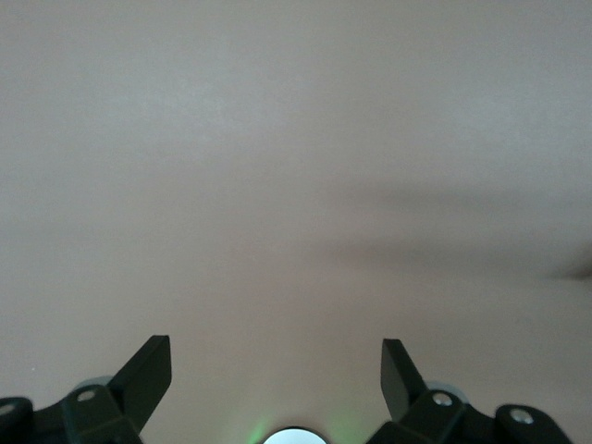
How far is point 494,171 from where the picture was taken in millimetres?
565

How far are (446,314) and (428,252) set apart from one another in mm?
117

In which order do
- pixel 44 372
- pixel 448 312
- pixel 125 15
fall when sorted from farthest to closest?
pixel 44 372
pixel 448 312
pixel 125 15

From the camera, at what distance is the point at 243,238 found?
609mm

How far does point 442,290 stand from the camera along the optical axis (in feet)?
2.010

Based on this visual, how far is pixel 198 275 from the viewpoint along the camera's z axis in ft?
2.059

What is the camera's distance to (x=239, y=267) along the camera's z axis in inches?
24.45

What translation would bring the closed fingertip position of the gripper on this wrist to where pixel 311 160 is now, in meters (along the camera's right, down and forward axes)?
(0.031, -0.167, 0.411)

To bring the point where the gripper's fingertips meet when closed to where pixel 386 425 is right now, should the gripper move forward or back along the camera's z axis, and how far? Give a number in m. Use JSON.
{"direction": "back", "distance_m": 0.077}

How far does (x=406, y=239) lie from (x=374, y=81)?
0.837 ft

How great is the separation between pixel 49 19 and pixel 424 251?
693mm

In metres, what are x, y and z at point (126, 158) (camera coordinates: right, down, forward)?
(-0.284, -0.111, 0.588)

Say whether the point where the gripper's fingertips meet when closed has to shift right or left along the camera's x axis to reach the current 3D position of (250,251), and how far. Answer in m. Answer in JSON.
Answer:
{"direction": "left", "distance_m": 0.072}

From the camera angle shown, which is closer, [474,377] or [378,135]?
[378,135]

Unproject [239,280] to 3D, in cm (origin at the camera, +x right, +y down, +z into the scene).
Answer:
(-10.4, 9.6, 62.6)

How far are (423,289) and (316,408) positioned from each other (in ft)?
0.993

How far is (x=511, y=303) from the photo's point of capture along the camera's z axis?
2.008ft

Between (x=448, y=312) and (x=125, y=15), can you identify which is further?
(x=448, y=312)

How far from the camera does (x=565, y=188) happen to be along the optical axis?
1.854 ft

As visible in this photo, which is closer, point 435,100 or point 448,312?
point 435,100

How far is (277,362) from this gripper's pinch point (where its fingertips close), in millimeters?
530

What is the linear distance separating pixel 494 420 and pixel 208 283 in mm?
571

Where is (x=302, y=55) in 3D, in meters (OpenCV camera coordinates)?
(0.005, -0.259, 0.540)

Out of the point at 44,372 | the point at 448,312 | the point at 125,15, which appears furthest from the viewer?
the point at 44,372

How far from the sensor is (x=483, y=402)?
656 mm

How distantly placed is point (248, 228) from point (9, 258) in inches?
17.25

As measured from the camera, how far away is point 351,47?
1.756 ft
